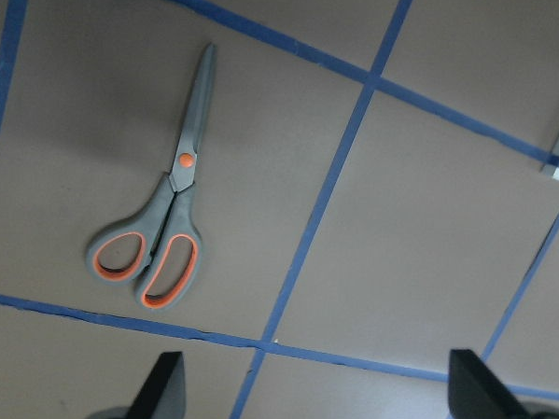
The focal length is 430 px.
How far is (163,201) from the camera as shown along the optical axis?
1.027ft

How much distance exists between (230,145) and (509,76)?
0.769 ft

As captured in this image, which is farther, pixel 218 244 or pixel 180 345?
pixel 180 345

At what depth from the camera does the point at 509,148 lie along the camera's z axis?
14.73 inches

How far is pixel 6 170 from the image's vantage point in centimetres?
28.7

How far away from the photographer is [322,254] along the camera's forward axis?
365mm

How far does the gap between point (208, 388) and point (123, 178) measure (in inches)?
7.92

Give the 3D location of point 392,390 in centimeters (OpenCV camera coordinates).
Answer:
(11.4, 18.2, 43.6)

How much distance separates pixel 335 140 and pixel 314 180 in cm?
3.5

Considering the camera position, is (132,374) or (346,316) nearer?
(132,374)

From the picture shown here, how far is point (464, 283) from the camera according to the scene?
1.352ft

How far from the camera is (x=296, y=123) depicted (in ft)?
1.06

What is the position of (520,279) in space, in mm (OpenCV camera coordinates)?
(239, 70, 428)

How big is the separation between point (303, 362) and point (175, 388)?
0.28 meters

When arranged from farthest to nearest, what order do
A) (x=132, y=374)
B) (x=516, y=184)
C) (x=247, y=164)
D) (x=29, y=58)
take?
1. (x=516, y=184)
2. (x=132, y=374)
3. (x=247, y=164)
4. (x=29, y=58)

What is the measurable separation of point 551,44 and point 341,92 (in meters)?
0.18

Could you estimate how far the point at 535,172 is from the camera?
0.39 meters

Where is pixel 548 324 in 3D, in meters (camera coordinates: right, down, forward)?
(0.287, 0.123, 0.459)

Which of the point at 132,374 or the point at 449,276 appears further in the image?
the point at 449,276

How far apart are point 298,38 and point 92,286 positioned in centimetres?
23.7

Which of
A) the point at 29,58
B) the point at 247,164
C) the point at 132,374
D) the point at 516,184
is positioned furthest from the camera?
the point at 516,184

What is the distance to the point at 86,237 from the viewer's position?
31.4 cm

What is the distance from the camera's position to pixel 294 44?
0.30 m
